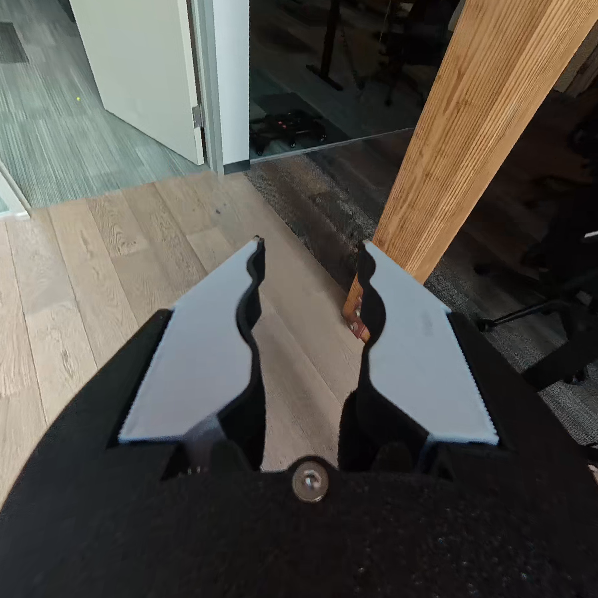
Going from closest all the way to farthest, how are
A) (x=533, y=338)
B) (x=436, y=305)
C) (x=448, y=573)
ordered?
(x=448, y=573), (x=436, y=305), (x=533, y=338)

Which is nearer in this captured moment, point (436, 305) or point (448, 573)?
point (448, 573)

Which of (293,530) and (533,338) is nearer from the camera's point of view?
(293,530)

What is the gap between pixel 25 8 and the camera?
3092mm

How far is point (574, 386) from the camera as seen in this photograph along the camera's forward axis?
1.364 meters

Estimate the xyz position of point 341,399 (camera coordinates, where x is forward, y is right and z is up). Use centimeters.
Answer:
(121.5, 16.7, -36.7)

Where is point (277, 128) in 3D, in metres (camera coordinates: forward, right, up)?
(2.237, -0.139, 1.229)

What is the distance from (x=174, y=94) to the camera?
5.574ft

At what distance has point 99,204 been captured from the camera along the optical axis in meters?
1.662

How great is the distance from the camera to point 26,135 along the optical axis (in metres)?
1.932

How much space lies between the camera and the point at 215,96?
62.30 inches

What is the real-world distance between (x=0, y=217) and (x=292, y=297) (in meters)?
1.391

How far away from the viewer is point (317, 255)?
162.9 cm

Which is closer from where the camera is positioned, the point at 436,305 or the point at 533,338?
the point at 436,305

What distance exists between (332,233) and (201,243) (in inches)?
26.88

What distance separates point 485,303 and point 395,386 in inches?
69.84

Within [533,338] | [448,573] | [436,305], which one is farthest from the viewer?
[533,338]

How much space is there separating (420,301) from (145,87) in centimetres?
226.9

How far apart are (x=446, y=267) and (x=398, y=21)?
1.638 m

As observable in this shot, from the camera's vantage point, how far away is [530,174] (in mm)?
2431

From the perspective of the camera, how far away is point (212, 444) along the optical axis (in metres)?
0.068

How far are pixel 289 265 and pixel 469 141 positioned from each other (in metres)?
1.015

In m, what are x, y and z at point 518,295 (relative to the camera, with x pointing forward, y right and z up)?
(1.643, 1.171, 0.023)
